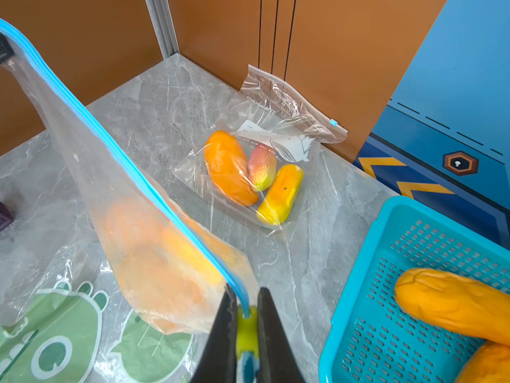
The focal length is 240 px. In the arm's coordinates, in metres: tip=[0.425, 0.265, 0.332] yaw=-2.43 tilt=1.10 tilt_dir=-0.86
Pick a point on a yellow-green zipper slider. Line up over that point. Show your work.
Yellow-green zipper slider: at (246, 329)
Where the gripper would land: (248, 341)
Offset right in the picture ≈ -0.001 m
Offset up in the picture ≈ -0.010 m (measured in the arm's xy plane; from this camera angle, the point appears above the landing spot)
Picture right, in the arm's axes = (cos(yaw), sin(yaw)) = (cos(-2.43), sin(-2.43)) = (-0.757, -0.653)
Picture up, in the arm's axes = (-sin(yaw), cos(yaw)) = (0.653, -0.757)
Move = offset right × picture right + offset up × picture up = -0.001 × (-0.757, -0.653) + (-0.010) × (0.653, -0.757) = (-0.006, 0.008) m
Target = tip + move = (0.425, 0.265) + (-0.006, 0.008) = (0.419, 0.273) m
Length of the move = √((-0.006)² + 0.008²) = 0.010 m
Already lined up (within 0.02 m)? 0.010 < 0.02, so yes
